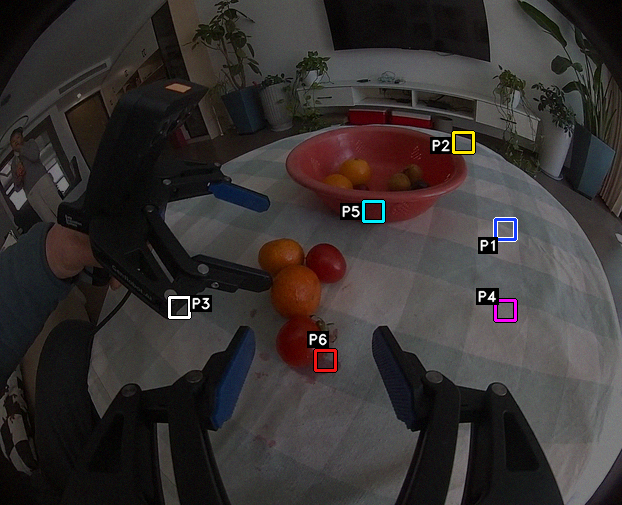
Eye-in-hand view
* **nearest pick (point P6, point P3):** point P3
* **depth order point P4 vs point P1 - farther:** point P1
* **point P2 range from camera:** 14 in
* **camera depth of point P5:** 8 in
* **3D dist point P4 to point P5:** 6 in
